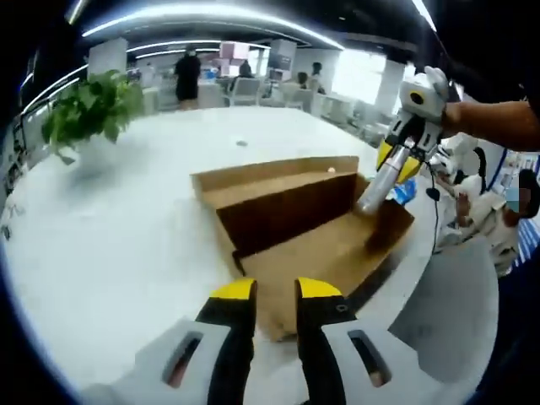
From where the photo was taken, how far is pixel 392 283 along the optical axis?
9.48 inches

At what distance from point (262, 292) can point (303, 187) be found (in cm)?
16.0

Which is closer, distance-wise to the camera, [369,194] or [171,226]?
[369,194]

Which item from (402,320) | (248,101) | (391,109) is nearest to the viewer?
(402,320)

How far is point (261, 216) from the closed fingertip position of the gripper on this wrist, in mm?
127

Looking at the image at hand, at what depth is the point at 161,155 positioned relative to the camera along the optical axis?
0.431 meters

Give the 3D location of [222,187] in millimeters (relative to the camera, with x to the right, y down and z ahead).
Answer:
(-109, -27, 346)

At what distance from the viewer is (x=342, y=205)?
0.364 m

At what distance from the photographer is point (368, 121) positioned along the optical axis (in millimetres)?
3889

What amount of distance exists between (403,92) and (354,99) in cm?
501.5

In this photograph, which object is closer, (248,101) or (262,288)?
(262,288)

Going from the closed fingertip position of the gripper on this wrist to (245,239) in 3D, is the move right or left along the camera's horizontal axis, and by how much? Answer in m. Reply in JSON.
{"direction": "left", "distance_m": 0.043}

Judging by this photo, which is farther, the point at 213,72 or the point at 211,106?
the point at 213,72

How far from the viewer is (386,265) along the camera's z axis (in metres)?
0.273

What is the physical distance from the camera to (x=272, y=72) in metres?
3.083

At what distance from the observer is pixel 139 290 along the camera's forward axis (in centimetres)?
16.6

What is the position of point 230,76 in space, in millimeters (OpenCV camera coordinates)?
(-864, -2349, 2673)

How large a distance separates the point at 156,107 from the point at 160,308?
320.1 centimetres

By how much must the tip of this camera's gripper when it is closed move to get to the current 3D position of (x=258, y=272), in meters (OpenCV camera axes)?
(-0.022, 0.049, 0.108)

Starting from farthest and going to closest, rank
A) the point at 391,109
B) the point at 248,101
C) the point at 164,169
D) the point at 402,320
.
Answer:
the point at 391,109 > the point at 248,101 > the point at 164,169 > the point at 402,320

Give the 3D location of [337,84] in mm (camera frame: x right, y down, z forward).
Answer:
(1793, -3402, 4176)

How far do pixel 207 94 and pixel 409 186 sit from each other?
307.5 cm

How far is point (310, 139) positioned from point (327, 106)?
404.2cm

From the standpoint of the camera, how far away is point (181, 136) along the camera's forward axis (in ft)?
1.800

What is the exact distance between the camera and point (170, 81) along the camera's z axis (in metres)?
2.071

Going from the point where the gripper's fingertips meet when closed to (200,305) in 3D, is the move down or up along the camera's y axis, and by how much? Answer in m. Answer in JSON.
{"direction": "down", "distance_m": 0.080}

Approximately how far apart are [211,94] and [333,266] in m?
3.153
